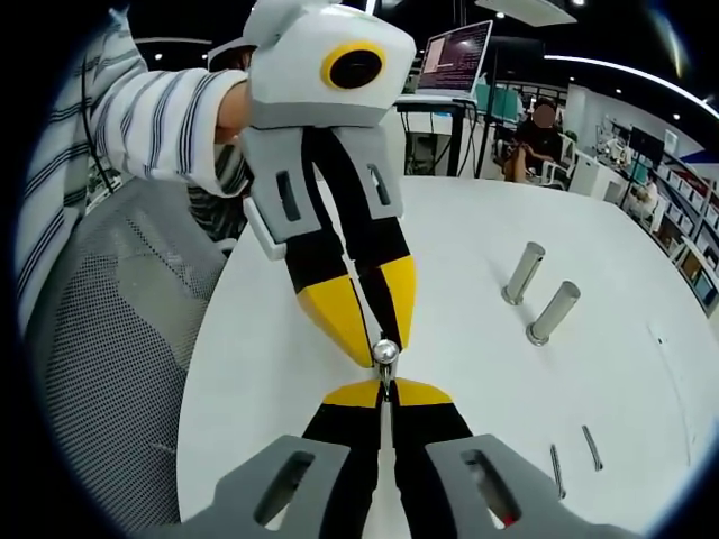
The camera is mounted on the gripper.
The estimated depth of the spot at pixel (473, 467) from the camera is 4 cm.
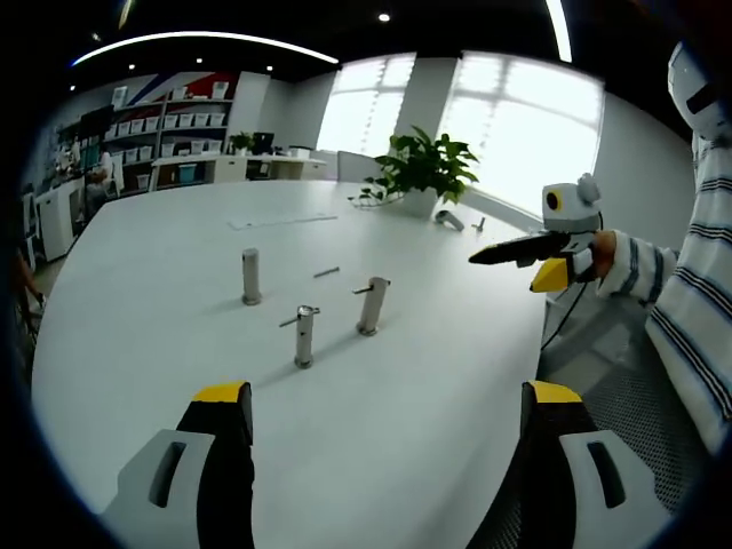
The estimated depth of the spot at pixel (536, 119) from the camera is 171 cm.
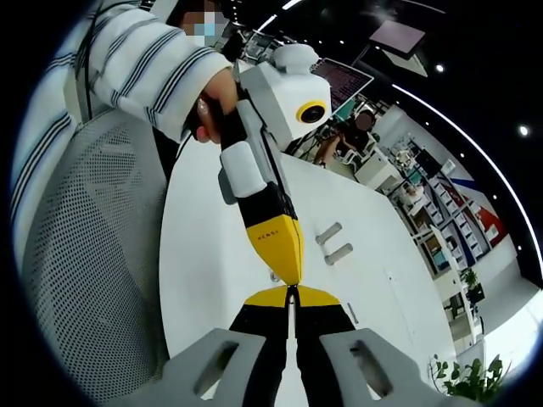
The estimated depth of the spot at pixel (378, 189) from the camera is 354 cm.
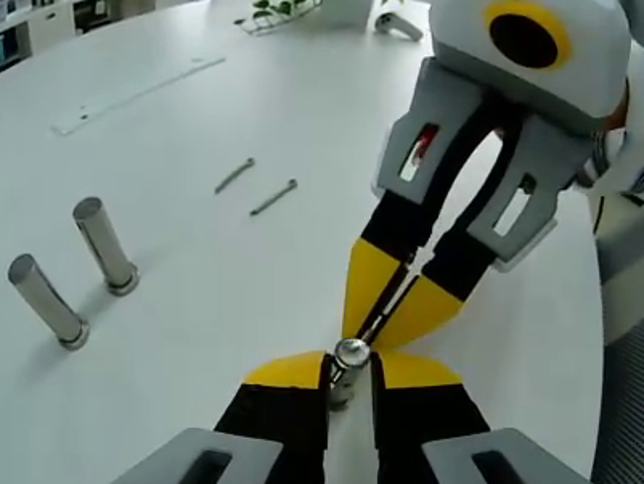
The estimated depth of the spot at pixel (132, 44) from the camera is 55 cm.
